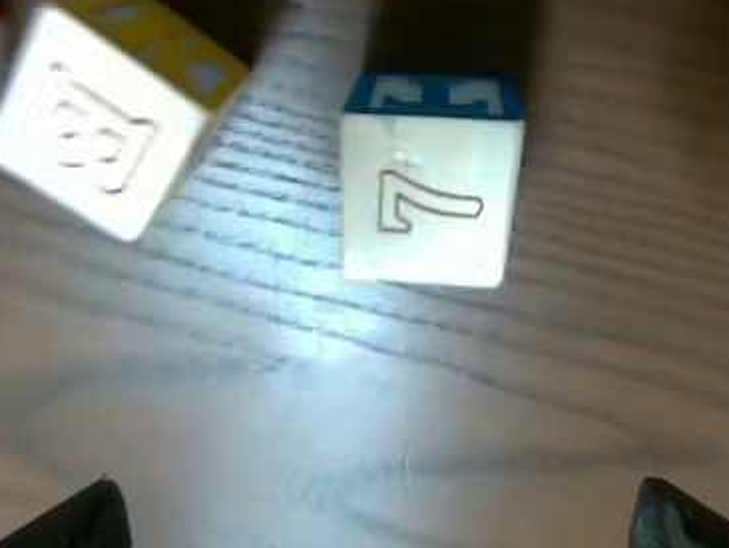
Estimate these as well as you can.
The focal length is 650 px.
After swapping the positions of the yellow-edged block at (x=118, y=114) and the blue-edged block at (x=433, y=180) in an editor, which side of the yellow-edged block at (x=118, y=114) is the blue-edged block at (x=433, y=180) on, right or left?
Left
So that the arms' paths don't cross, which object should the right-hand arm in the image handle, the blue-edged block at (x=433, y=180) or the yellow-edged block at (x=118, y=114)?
The blue-edged block
